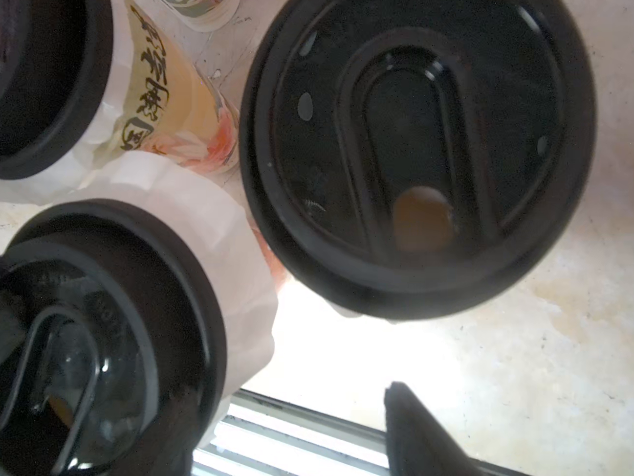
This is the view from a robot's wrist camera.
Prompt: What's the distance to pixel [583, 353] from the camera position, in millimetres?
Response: Roughly 253 mm from the viewpoint.

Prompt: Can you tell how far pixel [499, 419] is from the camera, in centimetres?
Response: 26.4 cm, roughly.

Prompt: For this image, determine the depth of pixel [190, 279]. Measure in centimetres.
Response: The depth is 9.1 cm.

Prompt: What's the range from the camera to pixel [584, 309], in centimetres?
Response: It's roughly 25.1 cm from the lens.

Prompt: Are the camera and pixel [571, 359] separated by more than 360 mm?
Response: nope

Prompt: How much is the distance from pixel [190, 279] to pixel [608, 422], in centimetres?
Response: Looks like 31.0 cm.

